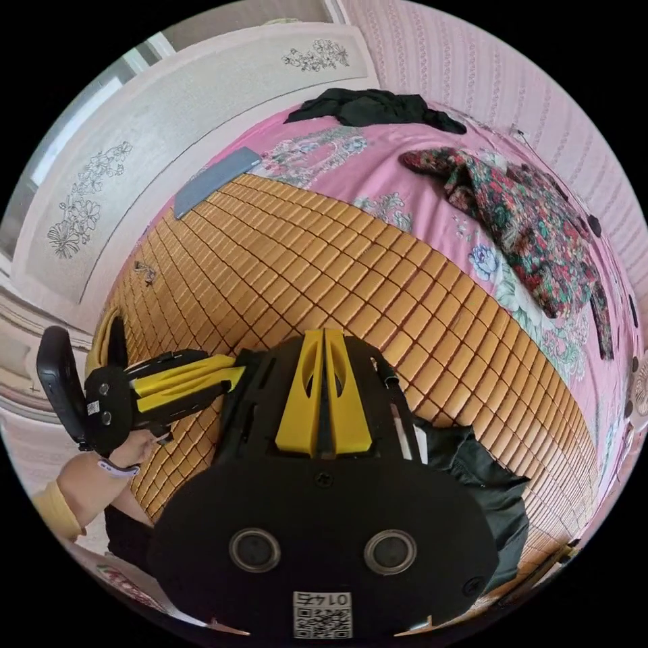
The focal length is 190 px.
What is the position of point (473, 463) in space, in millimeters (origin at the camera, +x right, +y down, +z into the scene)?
(172, 152, 144)

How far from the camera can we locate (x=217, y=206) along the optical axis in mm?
338

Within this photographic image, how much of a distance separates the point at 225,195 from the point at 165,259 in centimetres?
20.8

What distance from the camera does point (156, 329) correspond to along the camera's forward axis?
0.936 feet

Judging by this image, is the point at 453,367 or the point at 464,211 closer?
the point at 453,367

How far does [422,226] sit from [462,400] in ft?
0.788

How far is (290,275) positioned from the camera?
0.249 m

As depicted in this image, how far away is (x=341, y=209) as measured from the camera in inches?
10.35

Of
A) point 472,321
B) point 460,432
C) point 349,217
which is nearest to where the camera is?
point 460,432

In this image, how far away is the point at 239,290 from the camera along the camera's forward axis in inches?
10.25

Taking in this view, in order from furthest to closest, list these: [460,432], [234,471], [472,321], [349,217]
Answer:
[349,217]
[472,321]
[460,432]
[234,471]

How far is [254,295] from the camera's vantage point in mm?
253

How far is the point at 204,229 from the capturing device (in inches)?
12.70

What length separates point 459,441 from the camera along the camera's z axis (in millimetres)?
151

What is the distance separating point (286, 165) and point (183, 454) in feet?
2.021

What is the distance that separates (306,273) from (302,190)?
19.4 centimetres

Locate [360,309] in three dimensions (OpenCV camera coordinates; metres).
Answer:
(0.042, -0.026, 0.220)

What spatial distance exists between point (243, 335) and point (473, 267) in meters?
0.332

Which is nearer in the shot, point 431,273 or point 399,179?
point 431,273

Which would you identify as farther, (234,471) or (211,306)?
(211,306)

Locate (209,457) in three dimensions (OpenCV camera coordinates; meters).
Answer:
(-0.169, 0.186, 0.210)

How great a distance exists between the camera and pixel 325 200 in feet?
0.904

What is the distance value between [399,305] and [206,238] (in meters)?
0.376
